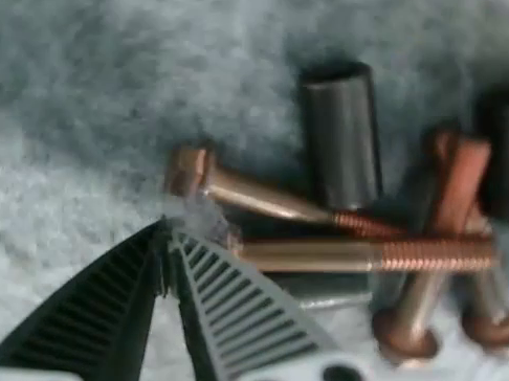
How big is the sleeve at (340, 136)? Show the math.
Actual span ≈ 3.9 cm
Edges: (333, 61), (347, 210)
Apparent span = √((347 - 333)² + (210 - 61)²) = 150 px
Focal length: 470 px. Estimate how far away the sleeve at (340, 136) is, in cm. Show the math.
Depth = focal length × actual span / apparent span = 470 × 3.9 / 150 = 12.2 cm
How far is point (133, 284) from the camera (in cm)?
10.5
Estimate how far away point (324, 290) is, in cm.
12.9
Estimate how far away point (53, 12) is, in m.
0.113
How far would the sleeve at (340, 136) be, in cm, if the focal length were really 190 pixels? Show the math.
Depth = focal length × actual span / apparent span = 190 × 3.9 / 150 = 4.9 cm
